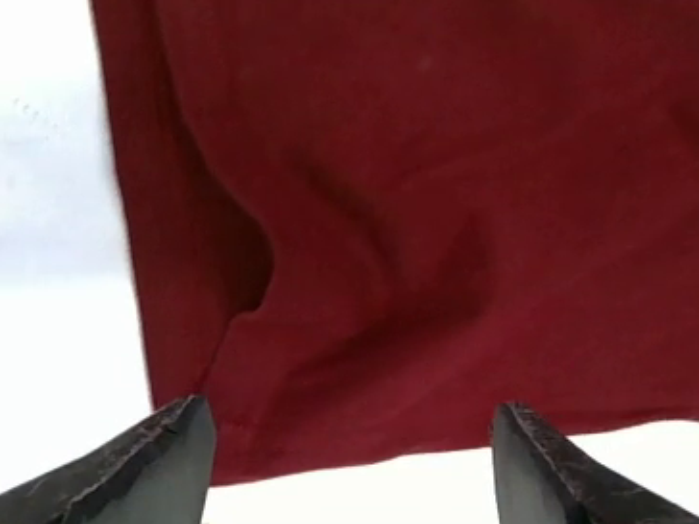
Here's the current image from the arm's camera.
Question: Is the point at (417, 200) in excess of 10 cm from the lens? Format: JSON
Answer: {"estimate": true}

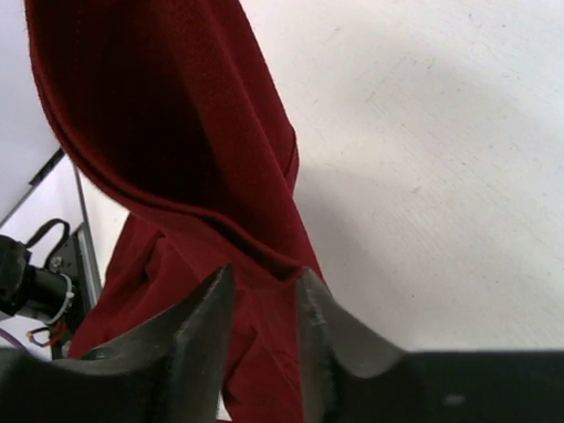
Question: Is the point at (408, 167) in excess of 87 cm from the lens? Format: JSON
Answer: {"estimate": false}

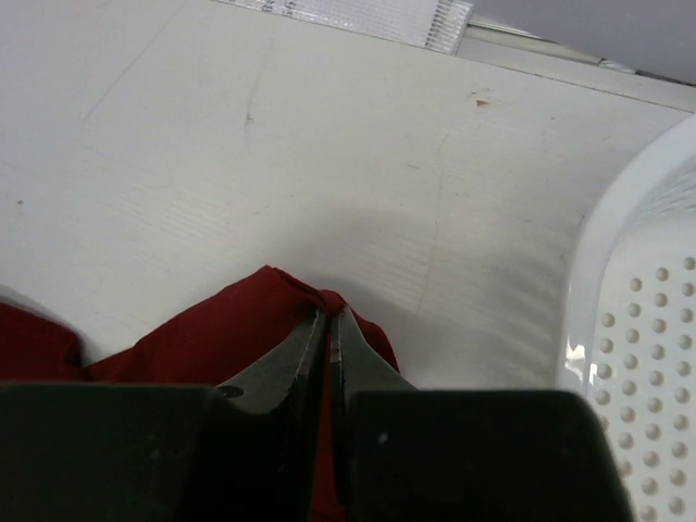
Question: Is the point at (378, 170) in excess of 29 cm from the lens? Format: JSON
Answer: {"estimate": false}

